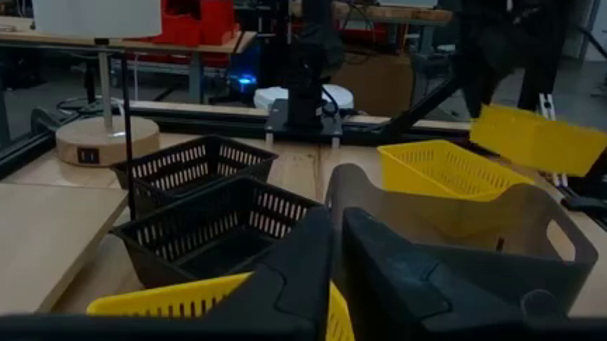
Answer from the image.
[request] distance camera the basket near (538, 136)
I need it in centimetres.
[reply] 53.4 centimetres from the camera.
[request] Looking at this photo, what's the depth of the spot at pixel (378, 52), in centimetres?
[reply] It's 260.7 centimetres away.
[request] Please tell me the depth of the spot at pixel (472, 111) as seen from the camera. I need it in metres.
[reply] About 0.614 metres from the camera.
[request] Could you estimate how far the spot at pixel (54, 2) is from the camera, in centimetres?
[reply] 56.3 centimetres or so.
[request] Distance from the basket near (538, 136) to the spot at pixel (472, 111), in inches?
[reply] 4.0 inches
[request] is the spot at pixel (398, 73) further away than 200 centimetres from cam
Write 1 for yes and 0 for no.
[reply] 1
